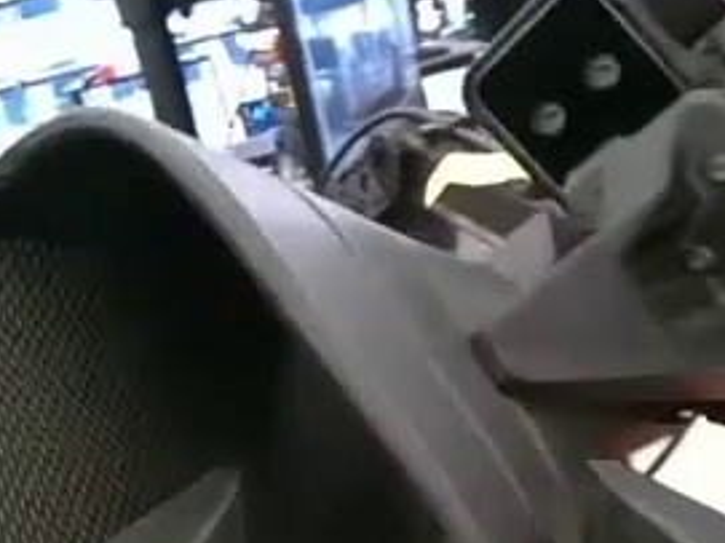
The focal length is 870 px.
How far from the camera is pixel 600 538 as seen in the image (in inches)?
3.89

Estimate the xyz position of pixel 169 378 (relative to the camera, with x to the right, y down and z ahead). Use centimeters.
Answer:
(-3.1, 1.7, 13.8)

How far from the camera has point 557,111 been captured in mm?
226

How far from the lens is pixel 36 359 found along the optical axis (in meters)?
0.126

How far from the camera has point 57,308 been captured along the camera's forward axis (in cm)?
13.1

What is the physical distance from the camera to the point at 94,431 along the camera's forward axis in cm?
12.6

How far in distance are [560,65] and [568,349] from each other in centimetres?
9.6

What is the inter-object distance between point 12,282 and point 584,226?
0.343ft

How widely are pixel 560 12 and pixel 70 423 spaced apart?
15.6 centimetres

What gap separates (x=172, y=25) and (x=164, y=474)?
93.4cm

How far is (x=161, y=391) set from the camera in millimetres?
136

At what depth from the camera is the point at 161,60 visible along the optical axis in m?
0.971

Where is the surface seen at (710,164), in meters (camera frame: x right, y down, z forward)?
(0.066, -0.020, 0.170)

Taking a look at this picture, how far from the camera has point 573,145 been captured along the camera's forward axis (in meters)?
0.226

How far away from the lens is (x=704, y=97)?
0.175 meters

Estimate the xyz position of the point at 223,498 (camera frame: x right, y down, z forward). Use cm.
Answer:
(-1.5, 2.5, 9.3)

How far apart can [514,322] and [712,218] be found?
0.163 feet
